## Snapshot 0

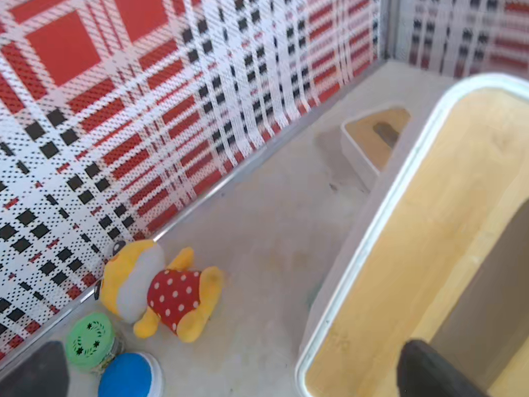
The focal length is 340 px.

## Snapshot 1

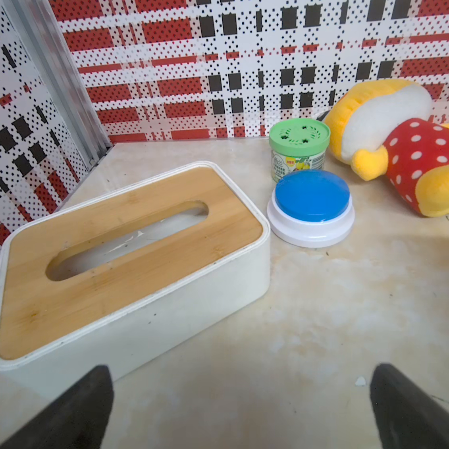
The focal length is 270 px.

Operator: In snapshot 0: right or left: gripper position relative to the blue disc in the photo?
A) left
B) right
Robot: B
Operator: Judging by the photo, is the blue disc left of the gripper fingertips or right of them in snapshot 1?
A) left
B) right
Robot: B
